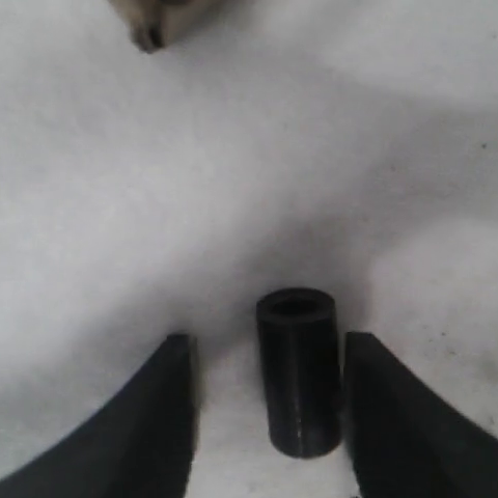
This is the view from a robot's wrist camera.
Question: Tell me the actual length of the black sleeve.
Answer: Around 3.8 centimetres.

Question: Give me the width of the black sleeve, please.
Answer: Around 1.7 centimetres.

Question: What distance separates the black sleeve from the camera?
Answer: Around 11.1 centimetres.

